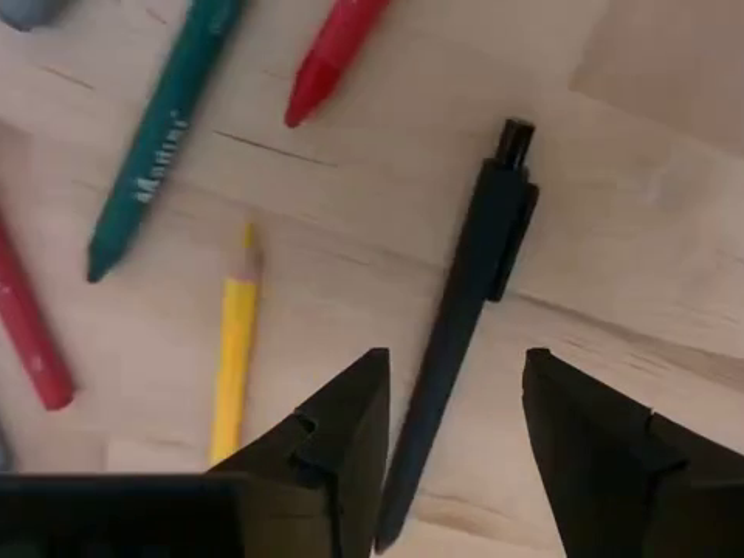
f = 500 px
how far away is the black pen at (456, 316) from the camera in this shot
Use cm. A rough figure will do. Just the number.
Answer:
12
